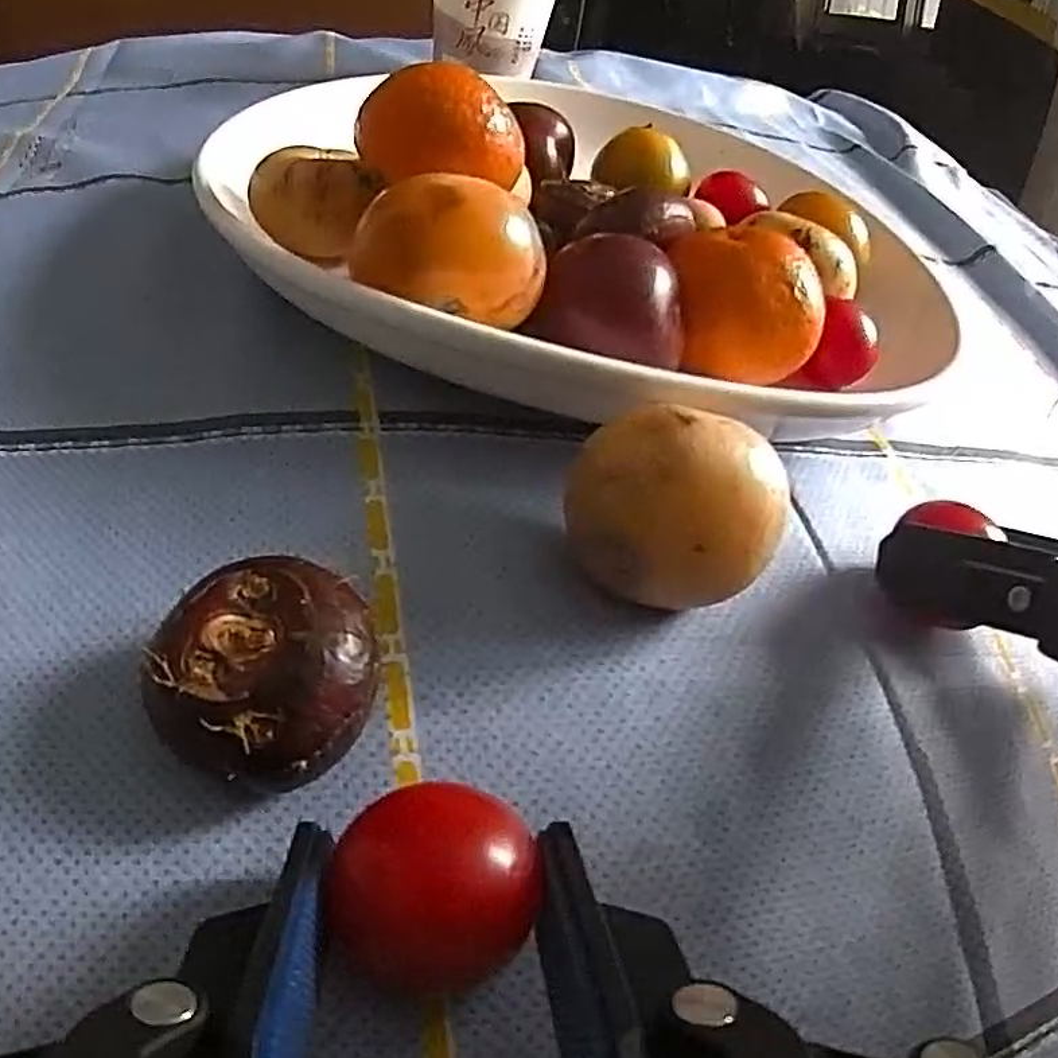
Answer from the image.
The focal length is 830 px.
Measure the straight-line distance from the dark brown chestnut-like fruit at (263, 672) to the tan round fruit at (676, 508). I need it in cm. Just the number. 7.8
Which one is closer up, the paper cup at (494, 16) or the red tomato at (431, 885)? red tomato
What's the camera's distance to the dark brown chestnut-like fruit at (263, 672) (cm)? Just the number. 12.6
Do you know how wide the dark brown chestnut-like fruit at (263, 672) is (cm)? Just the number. 3.7
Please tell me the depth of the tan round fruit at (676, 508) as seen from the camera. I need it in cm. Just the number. 14.4
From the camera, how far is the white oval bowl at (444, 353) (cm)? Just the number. 17.1
